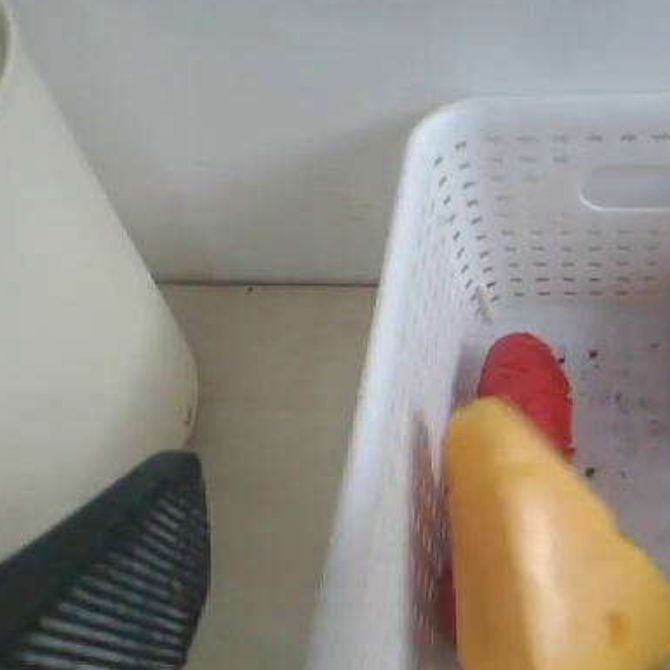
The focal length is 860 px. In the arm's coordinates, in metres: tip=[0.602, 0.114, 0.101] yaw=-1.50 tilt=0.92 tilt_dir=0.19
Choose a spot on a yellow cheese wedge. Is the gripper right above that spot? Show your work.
Yellow cheese wedge: at (554, 571)
Where the gripper would land: (513, 613)
Error right in the image ≈ 0.009 m
Error up in the image ≈ 0.008 m
Image right, in the arm's axes = (cos(yaw), sin(yaw)) = (cos(-1.50), sin(-1.50)) = (0.071, -0.997)
Image up, in the arm's axes = (-sin(yaw), cos(yaw)) = (0.997, 0.071)
Move = error right × image right + error up × image up = 0.009 × (0.071, -0.997) + 0.008 × (0.997, 0.071) = (0.009, -0.008) m
Goal = tip + move = (0.602, 0.114) + (0.009, -0.008) = (0.611, 0.106) m
Distance to move = √(0.009² + (-0.008)²) = 0.012 m
Lined up (within 0.02 m)? 0.012 < 0.02, so yes
